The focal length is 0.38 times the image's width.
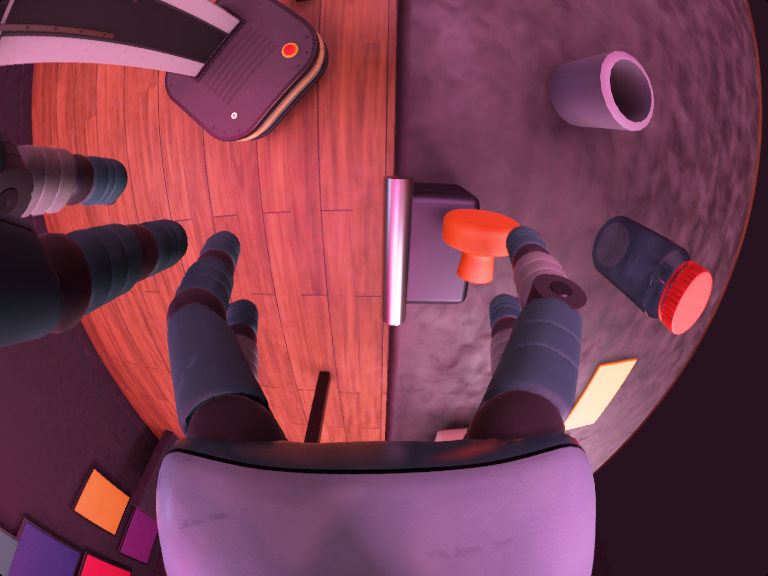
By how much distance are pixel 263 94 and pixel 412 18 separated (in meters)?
0.660

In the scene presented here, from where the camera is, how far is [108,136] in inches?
31.17

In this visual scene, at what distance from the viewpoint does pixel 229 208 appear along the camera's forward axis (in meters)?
1.023

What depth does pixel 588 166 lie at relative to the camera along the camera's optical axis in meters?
0.220

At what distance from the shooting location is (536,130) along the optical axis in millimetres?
208

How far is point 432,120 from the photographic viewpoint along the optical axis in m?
0.210

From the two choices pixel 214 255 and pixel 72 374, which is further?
pixel 72 374

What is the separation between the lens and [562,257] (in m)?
0.270

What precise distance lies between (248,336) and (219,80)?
88.3 centimetres

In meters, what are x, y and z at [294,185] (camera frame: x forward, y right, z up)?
(0.991, -0.332, 0.380)

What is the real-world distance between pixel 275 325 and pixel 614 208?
4.404 feet

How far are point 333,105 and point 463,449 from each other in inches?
41.77

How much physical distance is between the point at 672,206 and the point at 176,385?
18.61 inches

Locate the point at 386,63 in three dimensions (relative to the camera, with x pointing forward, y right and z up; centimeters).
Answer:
(77.6, 0.9, 76.5)

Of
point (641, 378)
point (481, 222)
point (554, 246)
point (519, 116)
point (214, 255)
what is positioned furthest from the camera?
point (641, 378)

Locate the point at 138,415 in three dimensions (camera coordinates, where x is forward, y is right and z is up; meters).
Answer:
(1.879, -2.375, -1.234)

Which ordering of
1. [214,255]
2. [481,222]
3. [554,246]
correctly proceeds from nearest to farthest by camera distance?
[214,255] < [481,222] < [554,246]

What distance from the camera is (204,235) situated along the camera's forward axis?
3.526ft

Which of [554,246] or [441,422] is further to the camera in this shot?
[441,422]

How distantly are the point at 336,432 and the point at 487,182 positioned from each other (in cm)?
189.0

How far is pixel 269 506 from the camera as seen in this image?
0.025m

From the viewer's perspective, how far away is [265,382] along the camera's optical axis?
1.509m

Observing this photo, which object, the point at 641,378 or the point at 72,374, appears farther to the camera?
the point at 72,374
